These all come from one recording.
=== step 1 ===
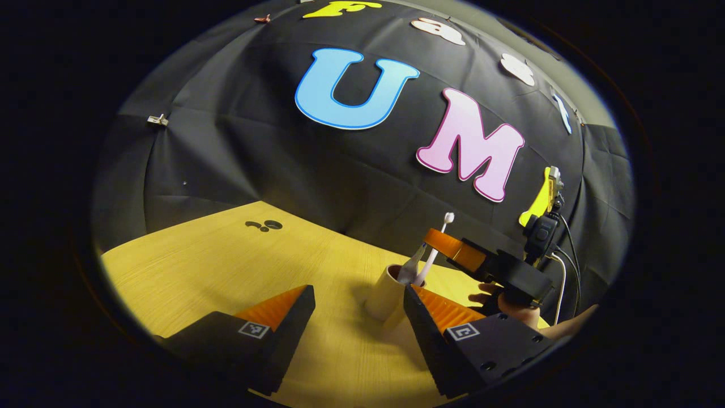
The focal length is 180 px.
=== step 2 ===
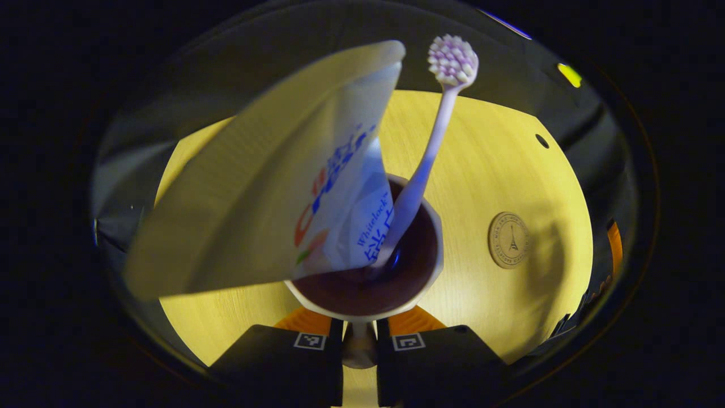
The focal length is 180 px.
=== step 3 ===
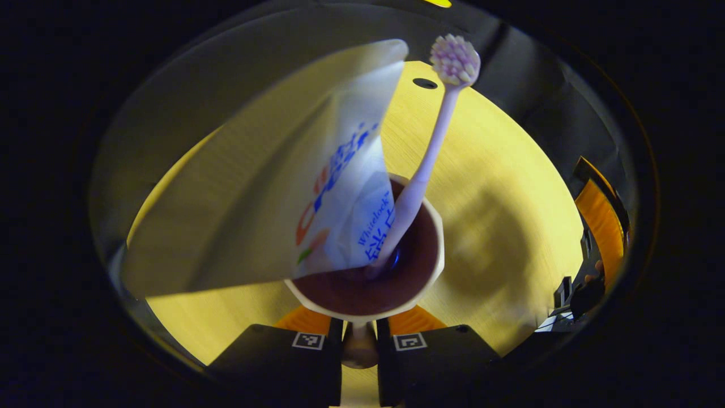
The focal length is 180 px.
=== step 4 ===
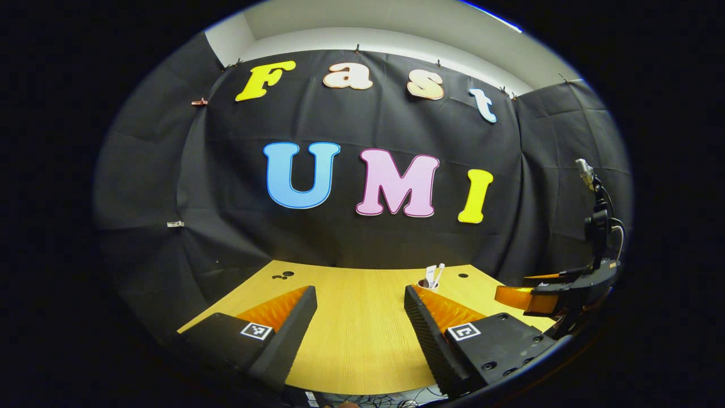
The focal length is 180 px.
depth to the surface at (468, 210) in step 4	78.6 cm
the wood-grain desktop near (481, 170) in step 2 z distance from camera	21.9 cm
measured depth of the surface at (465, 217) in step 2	19.7 cm
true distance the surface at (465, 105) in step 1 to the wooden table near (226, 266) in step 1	75.6 cm
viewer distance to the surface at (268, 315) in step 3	15.7 cm
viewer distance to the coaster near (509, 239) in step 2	18.5 cm
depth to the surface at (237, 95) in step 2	20.9 cm
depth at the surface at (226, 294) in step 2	16.3 cm
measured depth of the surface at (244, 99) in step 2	22.9 cm
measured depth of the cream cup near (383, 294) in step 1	24.6 cm
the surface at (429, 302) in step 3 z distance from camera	16.6 cm
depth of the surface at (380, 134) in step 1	46.6 cm
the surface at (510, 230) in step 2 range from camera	18.9 cm
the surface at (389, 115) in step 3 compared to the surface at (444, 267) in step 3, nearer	The surface at (444, 267) in step 3
